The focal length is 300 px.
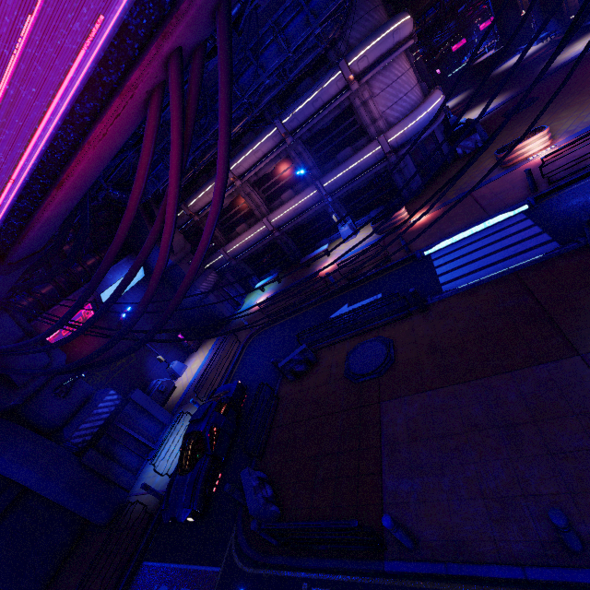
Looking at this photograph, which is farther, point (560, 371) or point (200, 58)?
point (560, 371)

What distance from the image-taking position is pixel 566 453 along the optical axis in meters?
5.66

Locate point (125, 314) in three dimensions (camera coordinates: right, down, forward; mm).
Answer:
(-11406, 1336, 19891)

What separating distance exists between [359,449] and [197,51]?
30.0 feet

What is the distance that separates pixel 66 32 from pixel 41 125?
0.81 meters

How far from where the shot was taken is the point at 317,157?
813 inches

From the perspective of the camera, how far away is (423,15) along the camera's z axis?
2383 centimetres

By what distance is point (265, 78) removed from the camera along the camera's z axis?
1180 centimetres

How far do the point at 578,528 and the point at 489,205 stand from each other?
1289 centimetres

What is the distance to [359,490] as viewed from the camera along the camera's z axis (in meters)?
7.53

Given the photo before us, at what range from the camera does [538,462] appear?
5809 mm

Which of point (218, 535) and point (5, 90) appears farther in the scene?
point (218, 535)

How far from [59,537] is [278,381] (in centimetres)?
1221

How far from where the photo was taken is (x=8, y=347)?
541cm

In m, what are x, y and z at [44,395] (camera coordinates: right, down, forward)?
(-11.68, 4.67, 13.77)

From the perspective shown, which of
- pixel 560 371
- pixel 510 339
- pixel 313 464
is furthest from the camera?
pixel 313 464

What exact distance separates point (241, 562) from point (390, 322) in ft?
29.5

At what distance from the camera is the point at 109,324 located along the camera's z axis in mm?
20312

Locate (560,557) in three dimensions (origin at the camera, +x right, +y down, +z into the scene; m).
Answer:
(4.29, 4.23, 4.76)

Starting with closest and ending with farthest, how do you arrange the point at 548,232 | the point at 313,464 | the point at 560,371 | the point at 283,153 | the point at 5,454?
the point at 560,371, the point at 313,464, the point at 548,232, the point at 5,454, the point at 283,153

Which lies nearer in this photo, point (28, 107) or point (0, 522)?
point (28, 107)

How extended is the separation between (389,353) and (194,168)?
16.8 meters

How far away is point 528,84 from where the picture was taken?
23.7 metres
